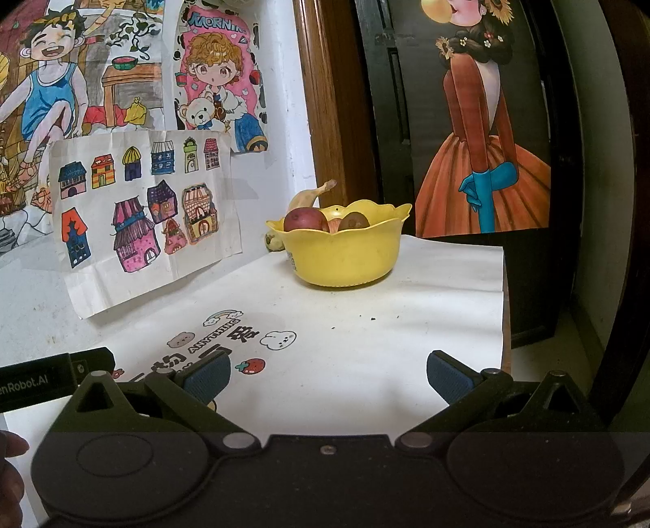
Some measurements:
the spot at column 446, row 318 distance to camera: 334mm.
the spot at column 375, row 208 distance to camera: 528mm.
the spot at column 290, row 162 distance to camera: 745mm.
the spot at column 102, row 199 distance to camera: 346mm.
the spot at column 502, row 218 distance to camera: 943mm.
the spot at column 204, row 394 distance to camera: 101mm.
